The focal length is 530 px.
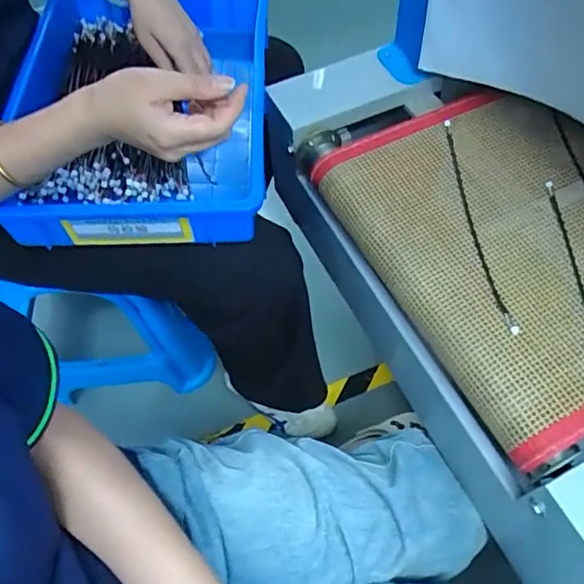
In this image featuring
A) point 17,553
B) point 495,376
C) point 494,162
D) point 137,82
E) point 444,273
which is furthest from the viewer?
point 494,162

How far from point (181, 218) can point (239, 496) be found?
0.932 feet

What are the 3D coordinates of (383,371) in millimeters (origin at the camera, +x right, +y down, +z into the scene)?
(190, 164, 1095)

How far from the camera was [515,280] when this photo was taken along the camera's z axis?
1.733ft

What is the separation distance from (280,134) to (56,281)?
35.1cm

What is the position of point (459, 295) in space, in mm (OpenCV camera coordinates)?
(168, 4, 524)

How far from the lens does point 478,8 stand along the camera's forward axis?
778mm

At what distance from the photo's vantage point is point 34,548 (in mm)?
327

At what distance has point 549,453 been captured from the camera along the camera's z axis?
0.442 meters

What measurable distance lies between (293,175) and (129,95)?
1.011ft

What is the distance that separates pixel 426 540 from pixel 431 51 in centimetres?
92.0

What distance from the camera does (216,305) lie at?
0.665 meters

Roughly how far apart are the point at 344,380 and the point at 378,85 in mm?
621

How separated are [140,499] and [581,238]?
494 mm

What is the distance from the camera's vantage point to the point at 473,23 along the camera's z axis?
83.8cm

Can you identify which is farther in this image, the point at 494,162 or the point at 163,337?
the point at 163,337

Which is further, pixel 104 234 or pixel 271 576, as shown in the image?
pixel 104 234

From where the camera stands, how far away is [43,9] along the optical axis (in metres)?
0.778

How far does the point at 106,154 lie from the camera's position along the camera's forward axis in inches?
25.25

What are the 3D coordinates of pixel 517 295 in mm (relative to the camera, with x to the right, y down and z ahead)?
(223, 4, 518)

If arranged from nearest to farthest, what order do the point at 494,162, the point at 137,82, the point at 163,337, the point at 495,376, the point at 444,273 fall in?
the point at 137,82
the point at 495,376
the point at 444,273
the point at 494,162
the point at 163,337

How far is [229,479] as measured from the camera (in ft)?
1.656

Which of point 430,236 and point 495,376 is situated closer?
point 495,376
